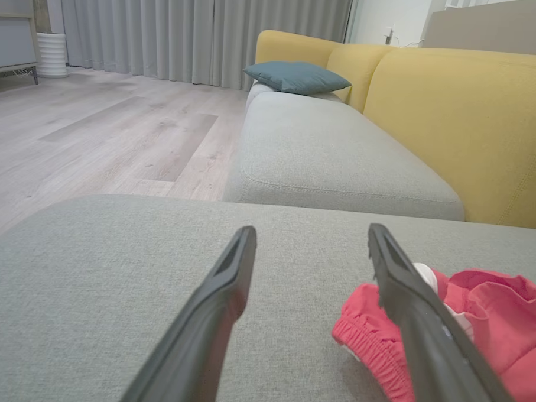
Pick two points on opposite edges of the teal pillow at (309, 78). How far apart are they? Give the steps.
Physical span ≈ 55.6 cm
Edges: (251, 77), (345, 79)
Span in the image = sqrt((345 - 251)^2 + (79 - 77)^2) = 94 px
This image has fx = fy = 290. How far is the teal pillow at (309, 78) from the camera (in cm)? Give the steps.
Distance = focal length * physical span / span in the image = 290 * 55.6 / 94 = 171.5 cm
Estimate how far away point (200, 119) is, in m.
2.075
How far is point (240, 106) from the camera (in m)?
2.648
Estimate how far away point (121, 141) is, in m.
1.471
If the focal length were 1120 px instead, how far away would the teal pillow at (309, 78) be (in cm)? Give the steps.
Distance = focal length * physical span / span in the image = 1120 * 55.6 / 94 = 662.5 cm
